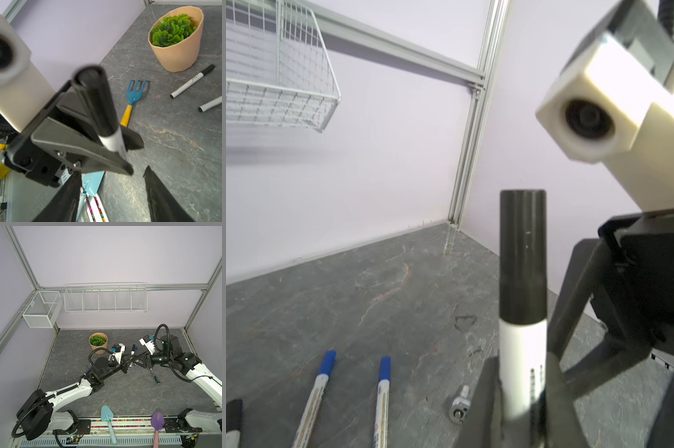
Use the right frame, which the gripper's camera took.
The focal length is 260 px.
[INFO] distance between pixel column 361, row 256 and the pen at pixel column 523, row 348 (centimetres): 59
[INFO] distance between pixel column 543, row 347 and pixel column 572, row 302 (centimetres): 6
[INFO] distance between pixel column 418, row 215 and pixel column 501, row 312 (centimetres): 73
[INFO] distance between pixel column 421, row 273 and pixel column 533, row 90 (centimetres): 49
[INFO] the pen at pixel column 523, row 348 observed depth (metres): 0.07
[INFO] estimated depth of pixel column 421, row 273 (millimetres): 606
